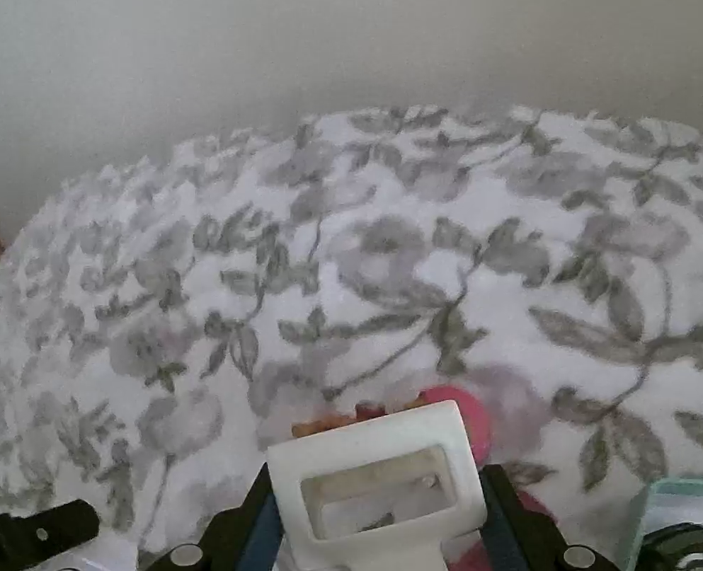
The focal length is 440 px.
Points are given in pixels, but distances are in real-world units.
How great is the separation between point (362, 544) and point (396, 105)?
384 mm

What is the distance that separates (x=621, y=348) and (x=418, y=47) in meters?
0.319

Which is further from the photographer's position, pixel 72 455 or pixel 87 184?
pixel 87 184

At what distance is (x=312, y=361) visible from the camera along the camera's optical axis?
0.731ft

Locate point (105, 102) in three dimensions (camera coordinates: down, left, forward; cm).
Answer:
(-28.4, 35.9, 53.1)

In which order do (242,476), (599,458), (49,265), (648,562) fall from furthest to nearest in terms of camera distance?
(49,265) > (242,476) > (599,458) > (648,562)

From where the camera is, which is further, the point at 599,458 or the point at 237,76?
the point at 237,76

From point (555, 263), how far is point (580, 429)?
9.1 cm

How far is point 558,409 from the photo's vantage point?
0.545 ft

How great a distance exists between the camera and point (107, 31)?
1.442ft

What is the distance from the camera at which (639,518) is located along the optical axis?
4.15 inches

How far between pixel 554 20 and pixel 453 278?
0.858ft

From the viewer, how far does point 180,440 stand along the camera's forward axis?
21.8cm

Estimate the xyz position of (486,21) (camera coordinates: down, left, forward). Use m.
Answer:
(-0.236, -0.111, 0.319)

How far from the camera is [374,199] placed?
0.298m

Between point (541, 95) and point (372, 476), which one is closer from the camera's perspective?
point (372, 476)

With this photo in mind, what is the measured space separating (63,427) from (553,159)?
398mm

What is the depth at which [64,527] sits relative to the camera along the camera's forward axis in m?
0.127

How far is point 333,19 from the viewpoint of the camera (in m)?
0.367

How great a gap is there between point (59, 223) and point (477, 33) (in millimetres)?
576

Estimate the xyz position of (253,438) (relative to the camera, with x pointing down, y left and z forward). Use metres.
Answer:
(0.075, 0.050, 0.205)

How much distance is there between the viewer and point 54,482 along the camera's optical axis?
0.226 metres

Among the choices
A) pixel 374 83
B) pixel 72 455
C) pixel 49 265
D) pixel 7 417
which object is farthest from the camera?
pixel 49 265
